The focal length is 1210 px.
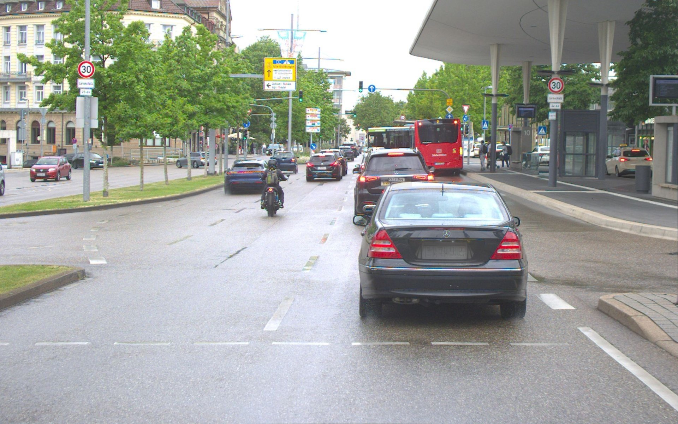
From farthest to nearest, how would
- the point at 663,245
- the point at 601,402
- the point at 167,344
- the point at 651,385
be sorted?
1. the point at 663,245
2. the point at 167,344
3. the point at 651,385
4. the point at 601,402

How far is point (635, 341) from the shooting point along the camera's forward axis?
34.9 feet

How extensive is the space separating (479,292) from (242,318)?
8.01ft

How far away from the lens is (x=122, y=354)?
32.4ft

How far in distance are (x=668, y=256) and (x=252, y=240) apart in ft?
26.8

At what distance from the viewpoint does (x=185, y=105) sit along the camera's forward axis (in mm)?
51164

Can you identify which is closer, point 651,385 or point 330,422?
point 330,422

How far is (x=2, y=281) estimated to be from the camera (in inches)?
583

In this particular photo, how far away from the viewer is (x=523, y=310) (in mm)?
11663

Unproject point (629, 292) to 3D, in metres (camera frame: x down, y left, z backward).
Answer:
(0.93, -3.22, -13.32)

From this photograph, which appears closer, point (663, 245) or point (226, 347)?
point (226, 347)

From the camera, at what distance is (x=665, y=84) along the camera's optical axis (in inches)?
1463

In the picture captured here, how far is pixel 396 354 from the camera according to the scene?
998 cm

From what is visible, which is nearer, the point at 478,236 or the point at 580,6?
the point at 478,236

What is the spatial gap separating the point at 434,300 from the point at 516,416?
11.8 feet

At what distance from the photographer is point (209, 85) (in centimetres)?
6242

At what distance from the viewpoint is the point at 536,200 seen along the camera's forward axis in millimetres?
36556

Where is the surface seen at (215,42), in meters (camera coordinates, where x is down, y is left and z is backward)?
(-9.13, 6.71, -67.26)

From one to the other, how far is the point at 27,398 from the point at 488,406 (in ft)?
10.1

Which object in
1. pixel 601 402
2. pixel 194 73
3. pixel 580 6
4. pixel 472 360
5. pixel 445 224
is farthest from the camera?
pixel 194 73

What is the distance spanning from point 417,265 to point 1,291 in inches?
207

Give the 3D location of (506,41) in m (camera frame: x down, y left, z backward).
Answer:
(-9.10, -9.37, -66.77)

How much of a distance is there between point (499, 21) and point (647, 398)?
4998cm
